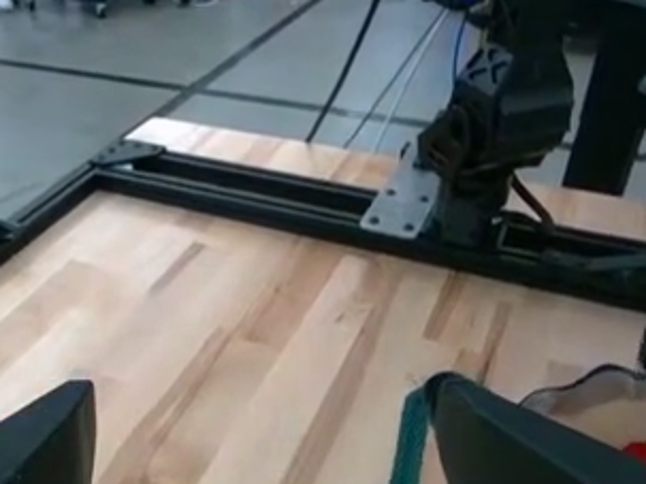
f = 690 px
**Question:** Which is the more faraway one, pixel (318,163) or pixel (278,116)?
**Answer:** Pixel (278,116).

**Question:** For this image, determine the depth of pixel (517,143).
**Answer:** ~538 mm.

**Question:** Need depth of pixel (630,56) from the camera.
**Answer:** ~816 mm.

